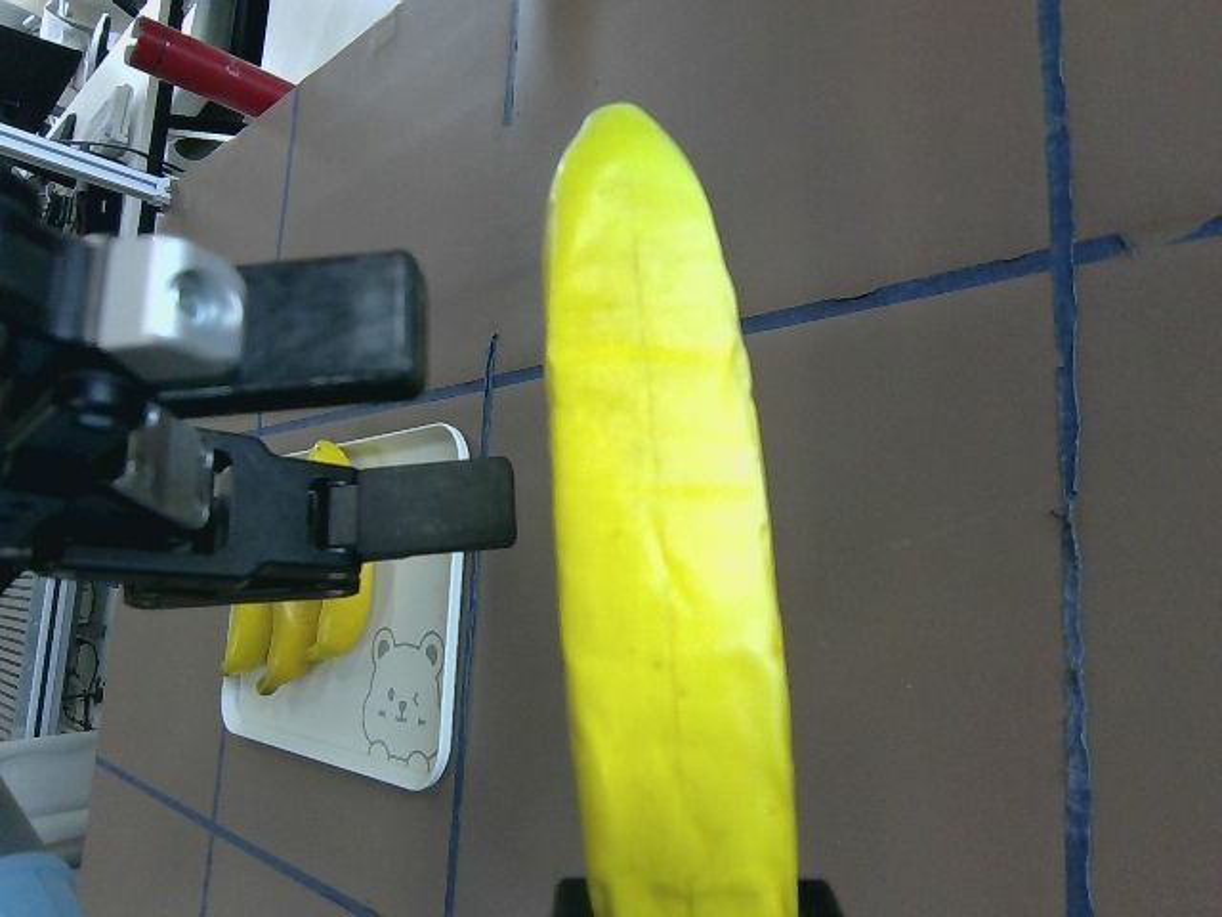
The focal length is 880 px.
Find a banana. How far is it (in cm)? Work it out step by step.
Pixel: (663, 535)
Endpoints: (556, 524), (765, 504)
Span in pixels = √((765 - 556)² + (524 - 504)²) = 210 px
Physical span ≈ 2.8 cm
Distance = focal length × physical span / span in pixels = 880 × 2.8 / 210 = 11.7 cm
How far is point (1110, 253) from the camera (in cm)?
36.2
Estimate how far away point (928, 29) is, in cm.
43.7
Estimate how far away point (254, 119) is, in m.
1.118
